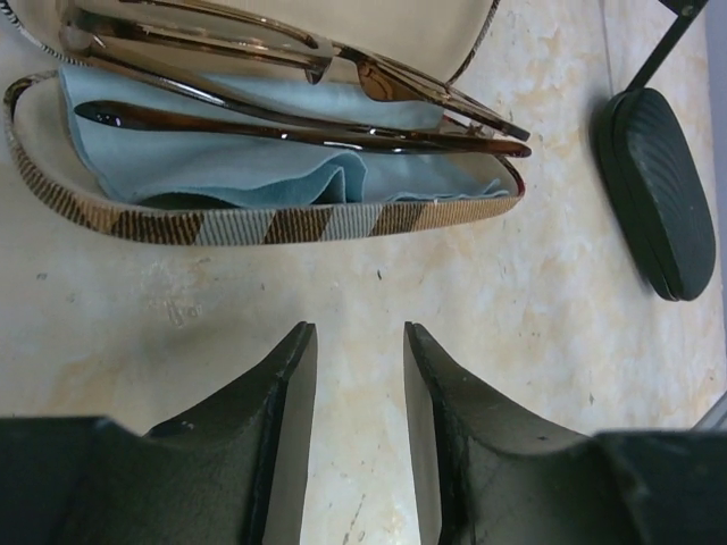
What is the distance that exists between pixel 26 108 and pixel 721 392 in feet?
1.930

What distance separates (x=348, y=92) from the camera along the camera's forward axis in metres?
0.149

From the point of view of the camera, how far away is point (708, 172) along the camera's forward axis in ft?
1.516

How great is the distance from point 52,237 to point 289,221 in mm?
64

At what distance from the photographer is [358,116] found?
0.494 feet

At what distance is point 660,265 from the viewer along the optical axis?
0.339 m

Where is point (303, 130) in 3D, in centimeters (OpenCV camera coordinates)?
(-1.6, -3.9, 13.3)

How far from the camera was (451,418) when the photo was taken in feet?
0.260

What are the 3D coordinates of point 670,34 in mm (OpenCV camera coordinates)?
(192, -149, 305)

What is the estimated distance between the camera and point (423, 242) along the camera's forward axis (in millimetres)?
213

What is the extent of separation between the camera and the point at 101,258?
132mm

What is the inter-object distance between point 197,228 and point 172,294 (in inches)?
2.02

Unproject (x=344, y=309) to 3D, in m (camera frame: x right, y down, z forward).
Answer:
(-0.007, 0.014, 0.185)

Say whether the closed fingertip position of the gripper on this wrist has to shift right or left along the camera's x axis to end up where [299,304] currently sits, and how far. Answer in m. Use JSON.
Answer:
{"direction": "left", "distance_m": 0.021}

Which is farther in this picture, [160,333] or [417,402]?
[160,333]

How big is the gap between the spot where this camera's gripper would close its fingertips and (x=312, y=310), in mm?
32

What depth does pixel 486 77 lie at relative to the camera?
243mm

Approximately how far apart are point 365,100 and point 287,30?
0.100 feet

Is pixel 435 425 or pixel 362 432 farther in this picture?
pixel 362 432

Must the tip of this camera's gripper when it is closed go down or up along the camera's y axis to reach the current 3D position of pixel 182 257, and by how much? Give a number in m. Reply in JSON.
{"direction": "up", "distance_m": 0.024}

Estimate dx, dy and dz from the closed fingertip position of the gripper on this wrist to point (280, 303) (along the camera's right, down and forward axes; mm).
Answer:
(-27, -9, 18)

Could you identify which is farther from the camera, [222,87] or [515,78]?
[515,78]

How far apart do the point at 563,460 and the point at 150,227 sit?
83 millimetres

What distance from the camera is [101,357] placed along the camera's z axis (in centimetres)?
13.2

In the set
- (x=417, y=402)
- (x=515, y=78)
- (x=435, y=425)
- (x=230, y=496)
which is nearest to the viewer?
(x=230, y=496)

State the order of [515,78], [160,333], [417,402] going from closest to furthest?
1. [417,402]
2. [160,333]
3. [515,78]

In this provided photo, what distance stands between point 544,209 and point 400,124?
147mm
